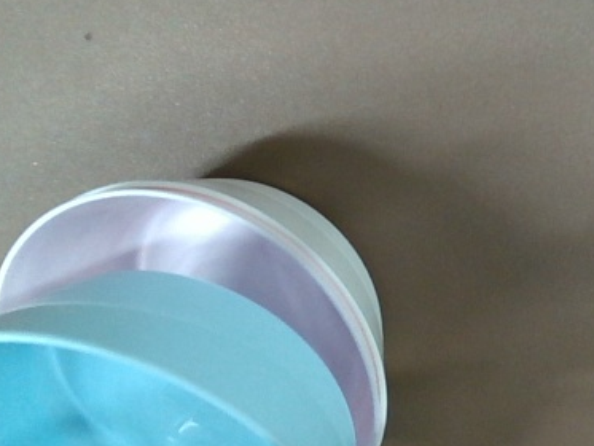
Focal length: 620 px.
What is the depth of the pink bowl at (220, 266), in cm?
20.0
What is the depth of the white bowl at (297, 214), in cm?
20.0
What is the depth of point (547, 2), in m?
0.16
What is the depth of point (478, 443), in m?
0.22
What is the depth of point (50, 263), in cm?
20.4
